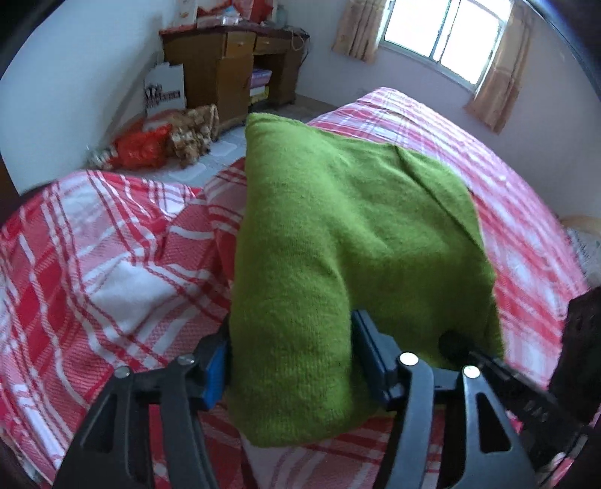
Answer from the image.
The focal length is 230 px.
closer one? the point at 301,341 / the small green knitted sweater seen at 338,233 the point at 301,341
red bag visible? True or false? true
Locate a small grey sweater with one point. I'd need a view that shows the small grey sweater, and this one doesn't.
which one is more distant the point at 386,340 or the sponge I can't tell, because I don't see any sponge.
